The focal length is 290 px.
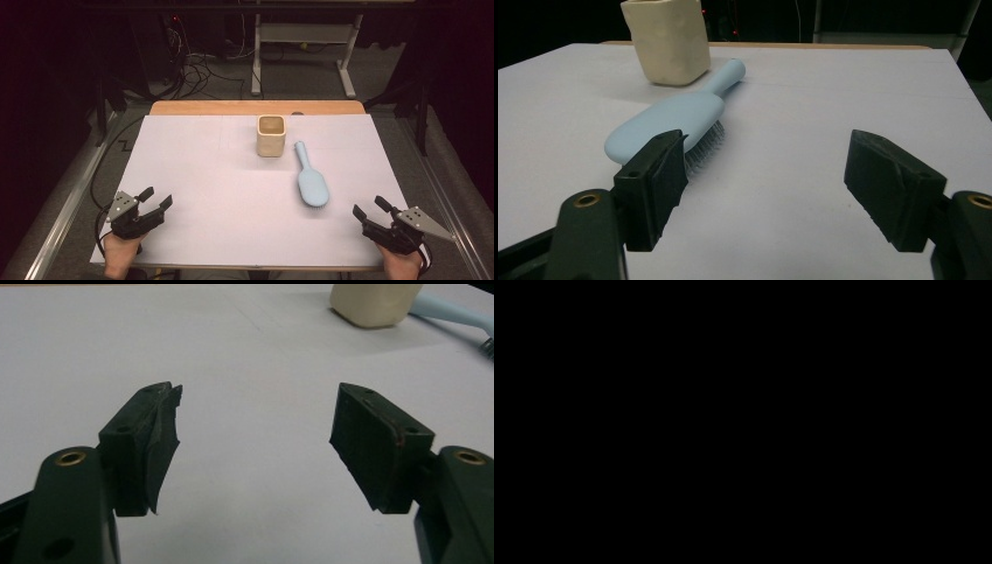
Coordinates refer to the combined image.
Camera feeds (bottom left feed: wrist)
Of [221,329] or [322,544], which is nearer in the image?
[322,544]

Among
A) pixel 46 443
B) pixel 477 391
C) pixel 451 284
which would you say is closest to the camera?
pixel 46 443

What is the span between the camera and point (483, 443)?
0.738 feet

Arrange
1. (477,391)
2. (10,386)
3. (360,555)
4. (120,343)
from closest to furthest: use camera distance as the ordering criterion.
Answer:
(360,555) → (10,386) → (120,343) → (477,391)

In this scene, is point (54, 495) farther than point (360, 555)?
No

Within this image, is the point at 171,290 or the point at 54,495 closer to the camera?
the point at 54,495

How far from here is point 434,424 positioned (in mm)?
235

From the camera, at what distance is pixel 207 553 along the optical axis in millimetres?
134

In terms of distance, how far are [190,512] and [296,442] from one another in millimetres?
86

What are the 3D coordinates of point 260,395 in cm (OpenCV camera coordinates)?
(1.1, -2.3, 23.1)

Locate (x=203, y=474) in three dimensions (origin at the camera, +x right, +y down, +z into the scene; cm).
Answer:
(-2.6, 3.0, 16.6)

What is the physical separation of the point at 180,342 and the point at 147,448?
0.701ft

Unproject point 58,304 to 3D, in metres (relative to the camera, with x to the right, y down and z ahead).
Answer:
(-0.204, -0.129, 0.298)

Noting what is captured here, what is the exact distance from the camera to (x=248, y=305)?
36.4 centimetres

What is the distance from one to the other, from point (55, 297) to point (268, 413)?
0.928 ft

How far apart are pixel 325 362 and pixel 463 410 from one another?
0.418ft

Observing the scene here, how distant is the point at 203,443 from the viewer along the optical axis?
7.24 inches

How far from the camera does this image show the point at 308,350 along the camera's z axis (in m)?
0.298

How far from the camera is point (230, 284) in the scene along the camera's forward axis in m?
0.417

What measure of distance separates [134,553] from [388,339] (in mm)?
349

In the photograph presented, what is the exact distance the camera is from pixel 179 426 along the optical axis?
19.2cm

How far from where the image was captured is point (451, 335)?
382 millimetres

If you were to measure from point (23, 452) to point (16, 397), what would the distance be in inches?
2.19
